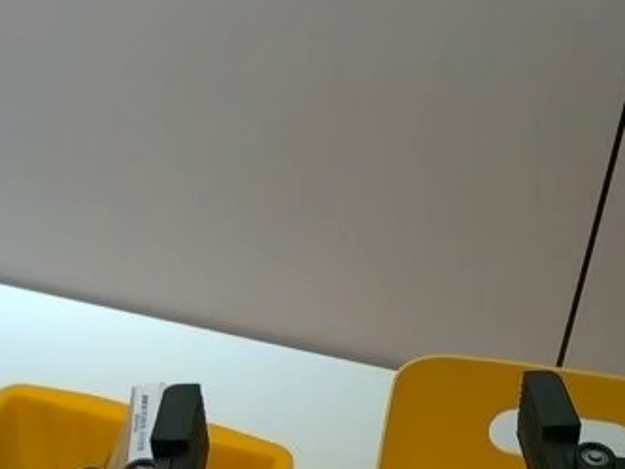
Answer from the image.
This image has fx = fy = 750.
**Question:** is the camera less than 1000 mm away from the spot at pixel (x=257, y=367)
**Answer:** yes

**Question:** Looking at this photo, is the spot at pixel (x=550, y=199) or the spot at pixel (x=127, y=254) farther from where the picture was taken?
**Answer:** spot at pixel (x=127, y=254)

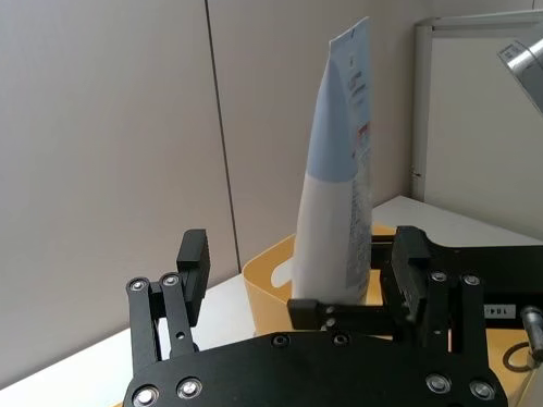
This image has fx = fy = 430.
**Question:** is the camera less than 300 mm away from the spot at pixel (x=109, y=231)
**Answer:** no

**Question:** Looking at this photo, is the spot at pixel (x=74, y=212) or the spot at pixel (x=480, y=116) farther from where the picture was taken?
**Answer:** spot at pixel (x=480, y=116)

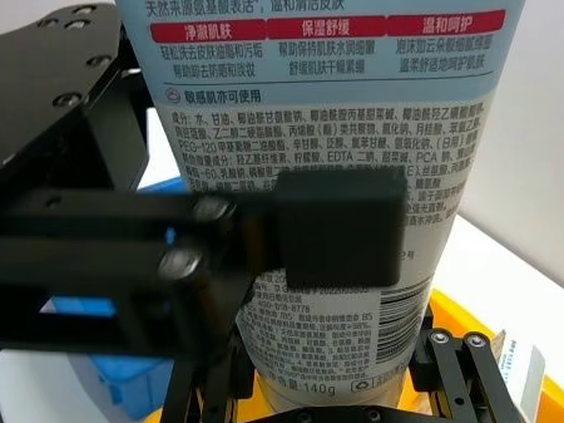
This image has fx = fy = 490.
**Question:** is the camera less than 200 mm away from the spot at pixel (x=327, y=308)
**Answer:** yes

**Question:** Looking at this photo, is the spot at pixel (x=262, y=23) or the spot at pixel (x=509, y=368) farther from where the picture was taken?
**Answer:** spot at pixel (x=509, y=368)

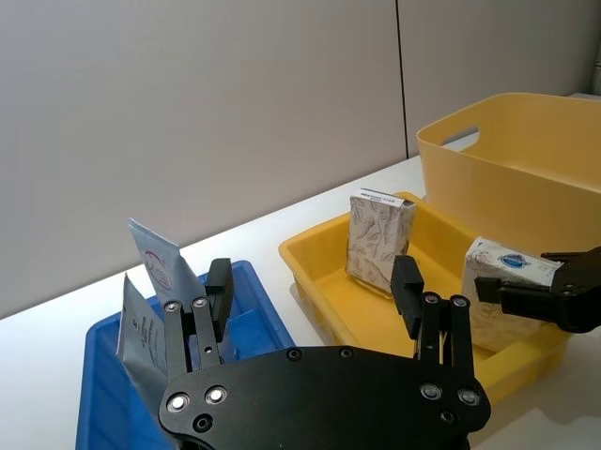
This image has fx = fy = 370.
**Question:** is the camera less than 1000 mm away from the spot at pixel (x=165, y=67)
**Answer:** yes

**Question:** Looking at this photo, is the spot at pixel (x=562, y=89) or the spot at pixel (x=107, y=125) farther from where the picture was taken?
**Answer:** spot at pixel (x=562, y=89)

